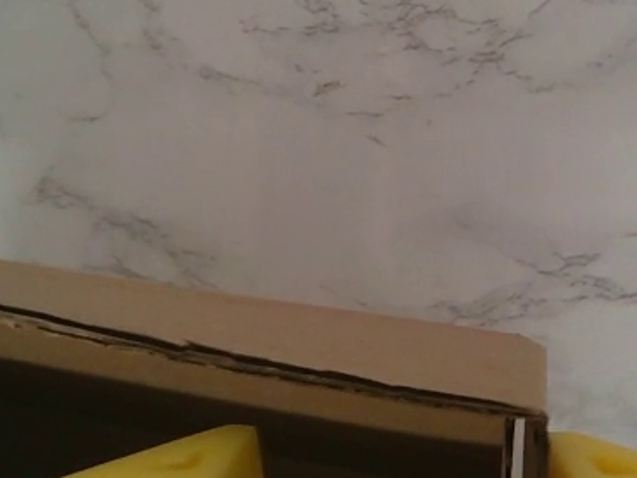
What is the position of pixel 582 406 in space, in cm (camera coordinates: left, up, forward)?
(-10.5, -6.7, 26.4)

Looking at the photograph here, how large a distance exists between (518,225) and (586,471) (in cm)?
20.8

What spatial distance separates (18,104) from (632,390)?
311 millimetres

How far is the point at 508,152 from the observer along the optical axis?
27.7 cm

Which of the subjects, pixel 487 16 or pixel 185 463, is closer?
pixel 185 463

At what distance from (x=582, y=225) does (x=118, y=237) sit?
0.21 metres

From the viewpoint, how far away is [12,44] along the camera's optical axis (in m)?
0.35

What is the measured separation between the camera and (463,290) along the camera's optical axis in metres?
0.28

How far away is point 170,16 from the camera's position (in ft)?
1.07

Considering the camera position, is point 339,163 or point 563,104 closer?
point 563,104

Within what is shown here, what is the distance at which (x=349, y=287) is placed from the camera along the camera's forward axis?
294 mm

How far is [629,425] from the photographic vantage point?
0.26 metres

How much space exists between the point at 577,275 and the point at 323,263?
107 mm

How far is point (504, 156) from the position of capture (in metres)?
0.28

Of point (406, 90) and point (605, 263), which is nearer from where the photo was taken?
point (605, 263)

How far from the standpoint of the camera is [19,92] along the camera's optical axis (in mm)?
346

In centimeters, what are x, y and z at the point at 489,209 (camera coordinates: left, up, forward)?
(-7.2, 1.2, 27.8)

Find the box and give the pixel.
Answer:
(190,333)
